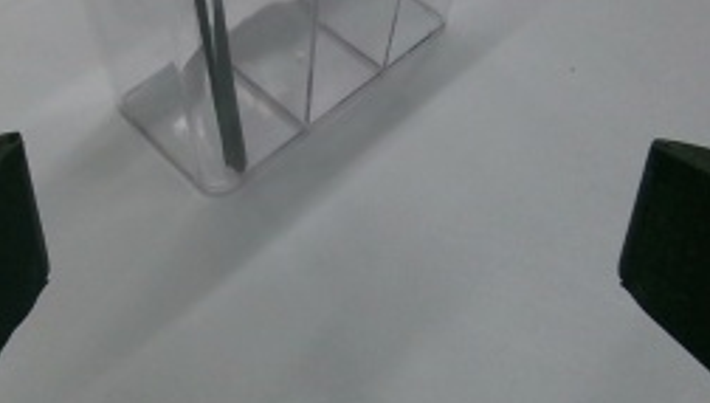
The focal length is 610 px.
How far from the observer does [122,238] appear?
7.51 inches

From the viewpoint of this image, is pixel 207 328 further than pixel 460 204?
No

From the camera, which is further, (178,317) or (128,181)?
(128,181)

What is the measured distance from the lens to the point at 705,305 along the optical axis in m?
0.08

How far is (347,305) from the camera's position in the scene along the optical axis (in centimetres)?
18.7

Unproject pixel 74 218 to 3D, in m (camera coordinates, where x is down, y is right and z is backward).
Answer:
(0.006, -0.092, -0.192)

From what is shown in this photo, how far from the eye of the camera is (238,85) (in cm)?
16.6

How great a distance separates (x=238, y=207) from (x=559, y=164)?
11.5 cm

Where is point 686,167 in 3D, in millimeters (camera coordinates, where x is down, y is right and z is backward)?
(-4, 43, -84)

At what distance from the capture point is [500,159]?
22.4cm

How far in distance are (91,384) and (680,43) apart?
0.849 feet

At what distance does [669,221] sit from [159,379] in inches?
5.37

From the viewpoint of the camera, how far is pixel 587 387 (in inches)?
7.19

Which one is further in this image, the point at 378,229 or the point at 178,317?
the point at 378,229

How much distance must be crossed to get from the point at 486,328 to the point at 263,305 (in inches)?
2.67

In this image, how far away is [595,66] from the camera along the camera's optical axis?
0.832 ft

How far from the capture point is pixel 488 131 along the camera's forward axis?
9.07 inches

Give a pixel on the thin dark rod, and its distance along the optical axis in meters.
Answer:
(223, 114), 0.170 meters
